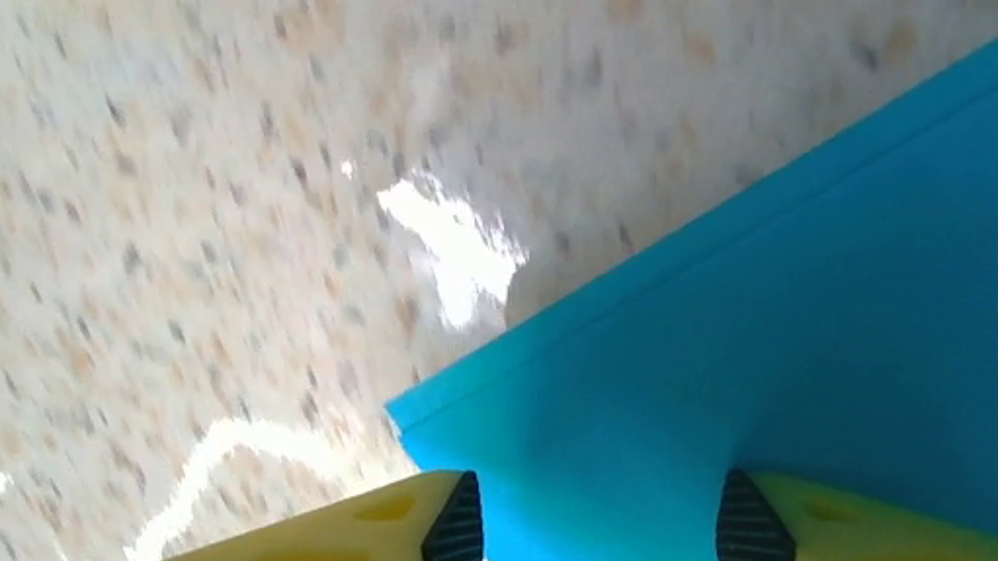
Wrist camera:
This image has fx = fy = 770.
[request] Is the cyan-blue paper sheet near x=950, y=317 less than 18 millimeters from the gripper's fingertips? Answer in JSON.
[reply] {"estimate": false}
